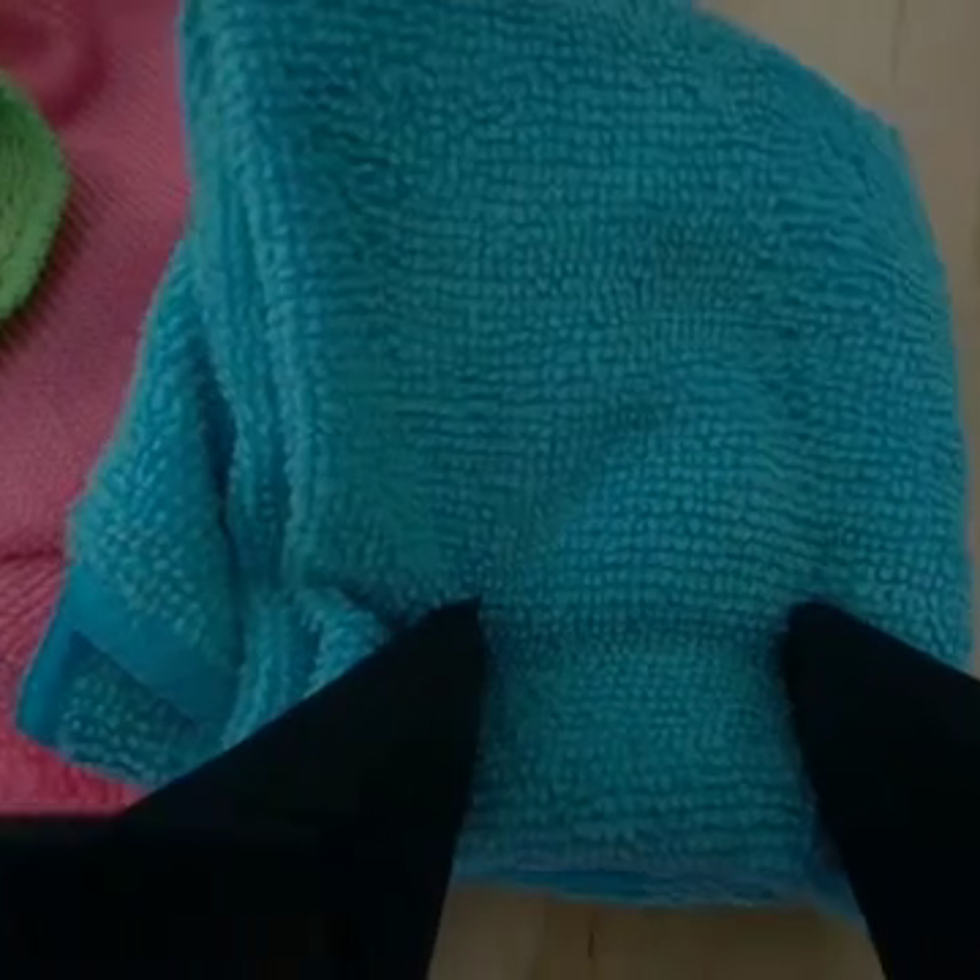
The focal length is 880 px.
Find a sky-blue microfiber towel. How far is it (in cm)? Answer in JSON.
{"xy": [545, 371], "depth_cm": 11.2}
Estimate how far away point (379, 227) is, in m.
0.108
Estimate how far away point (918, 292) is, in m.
0.116
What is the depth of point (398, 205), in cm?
10.8
